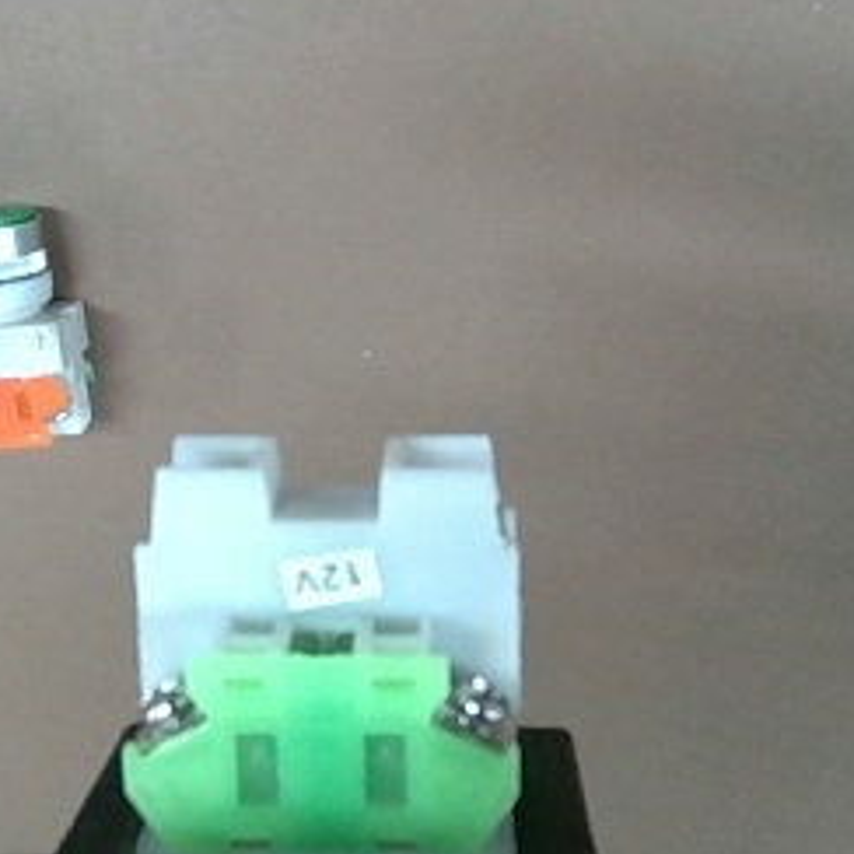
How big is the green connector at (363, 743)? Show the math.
Physical size ≈ 3.7 cm
Endpoints: (131, 743), (512, 743)
Apparent size = 512 − 131 = 381 px
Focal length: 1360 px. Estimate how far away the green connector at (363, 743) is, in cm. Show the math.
Depth = focal length × physical size ÷ apparent size = 1360 × 3.7 ÷ 381 = 13.2 cm
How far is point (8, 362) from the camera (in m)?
0.360
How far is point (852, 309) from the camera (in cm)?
38.4
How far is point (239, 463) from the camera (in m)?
0.140
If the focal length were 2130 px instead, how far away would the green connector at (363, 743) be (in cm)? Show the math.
Depth = focal length × physical size ÷ apparent size = 2130 × 3.7 ÷ 381 = 20.7 cm
